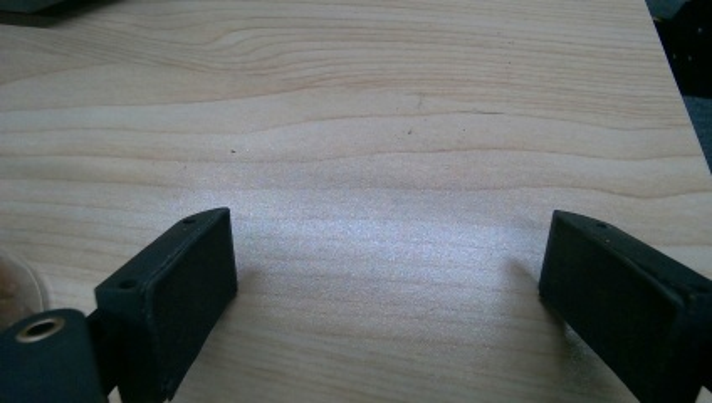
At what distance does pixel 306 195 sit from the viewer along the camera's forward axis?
0.150m

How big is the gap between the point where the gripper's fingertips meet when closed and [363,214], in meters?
0.035

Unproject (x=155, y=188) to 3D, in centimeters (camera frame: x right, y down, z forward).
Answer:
(-8.4, -0.5, 15.2)

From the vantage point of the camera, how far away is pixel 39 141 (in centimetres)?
16.3

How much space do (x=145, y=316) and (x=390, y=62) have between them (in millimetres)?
158

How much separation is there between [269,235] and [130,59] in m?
0.126

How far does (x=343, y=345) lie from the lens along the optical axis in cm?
12.6

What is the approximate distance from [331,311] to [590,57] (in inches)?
6.95

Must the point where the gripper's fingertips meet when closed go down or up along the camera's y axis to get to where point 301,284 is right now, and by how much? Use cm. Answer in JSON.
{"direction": "down", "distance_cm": 2.4}

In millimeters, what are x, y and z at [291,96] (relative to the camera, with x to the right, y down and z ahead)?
(-31, -50, 173)

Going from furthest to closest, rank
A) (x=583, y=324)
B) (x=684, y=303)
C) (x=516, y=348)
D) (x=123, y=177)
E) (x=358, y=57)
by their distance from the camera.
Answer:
(x=358, y=57), (x=123, y=177), (x=516, y=348), (x=583, y=324), (x=684, y=303)

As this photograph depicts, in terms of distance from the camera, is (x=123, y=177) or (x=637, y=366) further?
(x=123, y=177)

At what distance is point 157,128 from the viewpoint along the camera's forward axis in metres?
0.166

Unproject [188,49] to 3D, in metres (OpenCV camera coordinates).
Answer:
(-0.086, -0.079, 0.188)

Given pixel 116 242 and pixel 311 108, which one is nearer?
pixel 116 242

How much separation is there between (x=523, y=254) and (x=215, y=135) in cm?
13.8

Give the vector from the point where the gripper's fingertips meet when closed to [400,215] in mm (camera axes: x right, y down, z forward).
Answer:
(9, -1, 34)

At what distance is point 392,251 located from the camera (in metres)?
0.140

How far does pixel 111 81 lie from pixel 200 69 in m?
0.044

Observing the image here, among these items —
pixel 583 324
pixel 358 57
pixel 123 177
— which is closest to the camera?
pixel 583 324

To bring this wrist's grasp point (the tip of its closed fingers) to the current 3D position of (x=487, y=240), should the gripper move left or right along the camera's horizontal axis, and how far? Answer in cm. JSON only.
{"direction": "right", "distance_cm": 4.2}

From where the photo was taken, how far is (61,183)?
153 mm

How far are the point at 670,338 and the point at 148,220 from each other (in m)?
0.161

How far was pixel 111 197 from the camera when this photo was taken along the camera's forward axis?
15.0cm

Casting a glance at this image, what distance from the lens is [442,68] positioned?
0.591 ft

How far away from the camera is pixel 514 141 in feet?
0.528

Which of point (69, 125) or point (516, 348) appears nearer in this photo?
point (516, 348)
